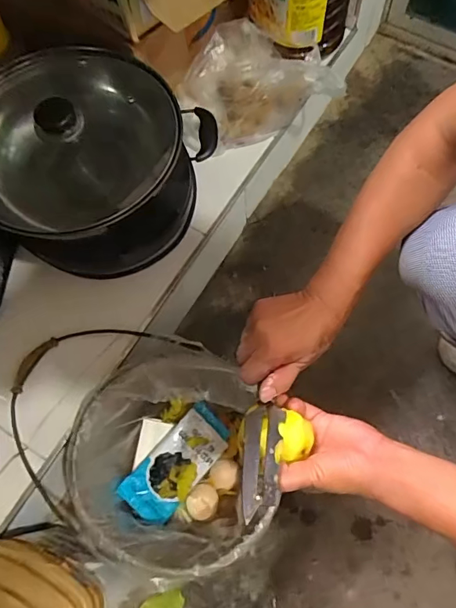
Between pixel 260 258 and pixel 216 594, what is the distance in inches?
19.51

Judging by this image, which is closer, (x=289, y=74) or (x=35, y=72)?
(x=35, y=72)

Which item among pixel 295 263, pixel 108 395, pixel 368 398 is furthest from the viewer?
pixel 295 263

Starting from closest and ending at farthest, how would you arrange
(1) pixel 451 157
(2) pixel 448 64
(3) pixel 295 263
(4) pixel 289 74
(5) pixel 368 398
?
1. (1) pixel 451 157
2. (4) pixel 289 74
3. (5) pixel 368 398
4. (3) pixel 295 263
5. (2) pixel 448 64

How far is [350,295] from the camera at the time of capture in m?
0.433

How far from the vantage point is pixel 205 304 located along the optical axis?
753 mm

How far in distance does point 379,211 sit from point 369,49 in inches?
27.80

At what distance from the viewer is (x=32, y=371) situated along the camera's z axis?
0.604m

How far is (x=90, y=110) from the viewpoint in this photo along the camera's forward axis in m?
0.606

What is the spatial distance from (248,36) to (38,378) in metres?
0.575

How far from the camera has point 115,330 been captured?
61.6 cm

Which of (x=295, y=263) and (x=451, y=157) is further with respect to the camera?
(x=295, y=263)

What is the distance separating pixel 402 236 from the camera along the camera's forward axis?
0.419 meters

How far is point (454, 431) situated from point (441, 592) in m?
0.209

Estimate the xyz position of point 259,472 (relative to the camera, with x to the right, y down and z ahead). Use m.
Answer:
(0.029, 0.145, 0.400)

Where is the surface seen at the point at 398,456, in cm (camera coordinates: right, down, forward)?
(14.9, 13.0, 38.9)

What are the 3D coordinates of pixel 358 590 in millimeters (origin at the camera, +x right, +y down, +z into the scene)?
(177, 379, 613)

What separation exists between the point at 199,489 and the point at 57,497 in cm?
19.8

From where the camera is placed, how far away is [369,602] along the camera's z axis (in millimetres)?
608

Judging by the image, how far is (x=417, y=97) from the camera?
2.814 ft

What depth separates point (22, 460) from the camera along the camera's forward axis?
1.884 ft

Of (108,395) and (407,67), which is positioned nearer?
(108,395)

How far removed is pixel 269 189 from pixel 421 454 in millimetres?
553
